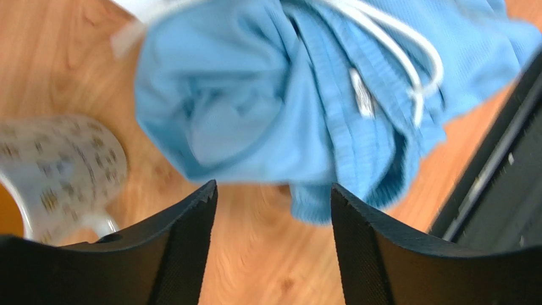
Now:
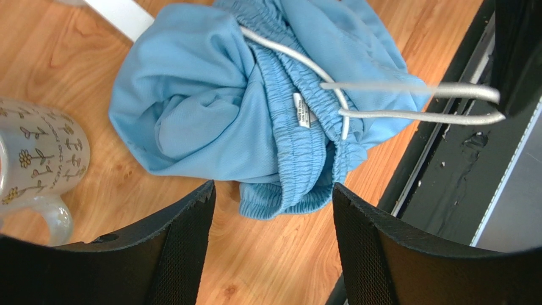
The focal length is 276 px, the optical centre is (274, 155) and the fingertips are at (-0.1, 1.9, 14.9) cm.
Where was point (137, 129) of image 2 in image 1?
[169, 131]
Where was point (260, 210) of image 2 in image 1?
[314, 212]
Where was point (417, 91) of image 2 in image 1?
[522, 41]
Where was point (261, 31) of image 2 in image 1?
out of view
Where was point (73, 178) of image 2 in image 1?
[112, 191]
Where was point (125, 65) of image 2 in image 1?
[141, 63]
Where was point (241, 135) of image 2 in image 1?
[288, 132]
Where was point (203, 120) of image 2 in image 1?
[240, 124]
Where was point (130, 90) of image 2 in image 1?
[153, 91]
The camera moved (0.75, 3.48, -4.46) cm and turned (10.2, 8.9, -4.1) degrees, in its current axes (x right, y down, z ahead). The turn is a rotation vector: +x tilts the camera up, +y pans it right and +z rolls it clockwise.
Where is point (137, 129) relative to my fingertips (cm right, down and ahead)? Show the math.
Same point in image 1: (169, 131)
Lens distortion: small
Without the rotation = (169, 131) rotated by (-10.2, -8.9, 4.1) degrees = (117, 171)
Disparity in y = 171 - 129 = 42 px
Pixels from centre = 171 - 155 = 16 px
Depth = (focal length × move down - pixels from centre × move ahead) / disparity = (276 × 3.48 - 16 × (-4.46)) / 42 = (960.48 - (-71.36)) / 42 = 1031.84 / 42 = 24.6 cm
Right of the camera = (x - centre x) × depth / focal length = (137 - 274) × 24.6 / 276 = -12.2 cm
Down from the camera = (y - centre y) × depth / focal length = (129 - 155) × 24.6 / 276 = -2.3 cm
Offset = (right, down, depth) - fingertips = (-12.2, -2.3, 24.6) - (-0.1, 1.9, 14.9) = (-12.1, -4.2, 9.7) cm
Between the fingers? no
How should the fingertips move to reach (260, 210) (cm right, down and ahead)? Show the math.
Same point in image 1: (314, 212)
Lens distortion: small
Without the rotation = (314, 212) rotated by (-10.2, -8.9, 4.1) degrees = (266, 266)
Disparity in y = 266 - 210 = 56 px
Pixels from centre = 266 - 155 = 111 px
Depth = (focal length × move down - pixels from centre × move ahead) / disparity = (276 × 3.48 - 111 × (-4.46)) / 56 = (960.48 - (-495.06)) / 56 = 1455.54 / 56 = 26.0 cm
Right of the camera = (x - centre x) × depth / focal length = (260 - 274) × 26.0 / 276 = -1.3 cm
Down from the camera = (y - centre y) × depth / focal length = (210 - 155) × 26.0 / 276 = 5.2 cm
Offset = (right, down, depth) - fingertips = (-1.3, 5.2, 26.0) - (-0.1, 1.9, 14.9) = (-1.2, 3.3, 11.1) cm
Between the fingers? no
